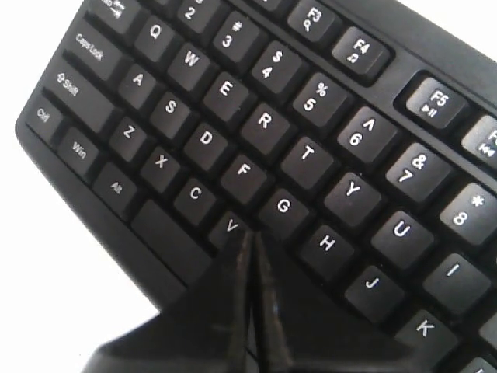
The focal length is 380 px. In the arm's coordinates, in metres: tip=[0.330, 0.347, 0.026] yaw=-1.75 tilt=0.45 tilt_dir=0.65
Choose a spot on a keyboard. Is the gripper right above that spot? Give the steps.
Keyboard: pixel (264, 120)
Going straight down, the gripper lands at: (267, 263)
Gap right in the picture ≈ -0.002 m
Gap up in the picture ≈ 0.050 m
Picture right, in the arm's axes = (cos(yaw), sin(yaw)) = (cos(-1.75), sin(-1.75)) = (-0.178, -0.984)
Picture up, in the arm's axes = (-sin(yaw), cos(yaw)) = (0.984, -0.178)
Move = gap right · picture right + gap up · picture up = -0.002 · (-0.178, -0.984) + 0.050 · (0.984, -0.178) = (0.050, -0.007) m
Goal = tip + move = (0.330, 0.347) + (0.050, -0.007) = (0.380, 0.340) m
Length of the move = √(0.050² + (-0.007)²) = 0.050 m
Lined up (within 0.02 m)? 0.050 ≥ 0.02, so no
